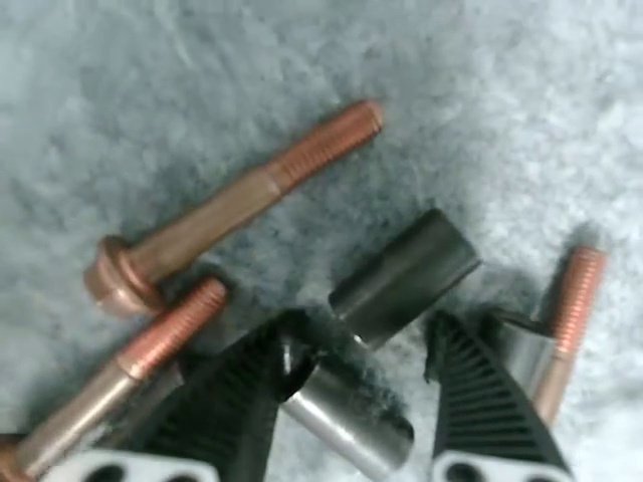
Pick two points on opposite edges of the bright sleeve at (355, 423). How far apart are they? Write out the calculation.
Real size ≈ 3.3 cm
Endpoints: (304, 383), (404, 462)
Size in the image = √((404 − 304)² + (462 − 383)²) = 127 px
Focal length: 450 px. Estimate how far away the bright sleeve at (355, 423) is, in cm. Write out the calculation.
Distance = focal length × real size ÷ size in the image = 450 × 3.3 ÷ 127 = 11.7 cm
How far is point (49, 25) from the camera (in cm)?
8.9
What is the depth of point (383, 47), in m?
0.096
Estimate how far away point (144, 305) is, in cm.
9.6
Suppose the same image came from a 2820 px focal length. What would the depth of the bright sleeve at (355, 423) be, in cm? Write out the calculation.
Distance = focal length × real size ÷ size in the image = 2820 × 3.3 ÷ 127 = 73.3 cm
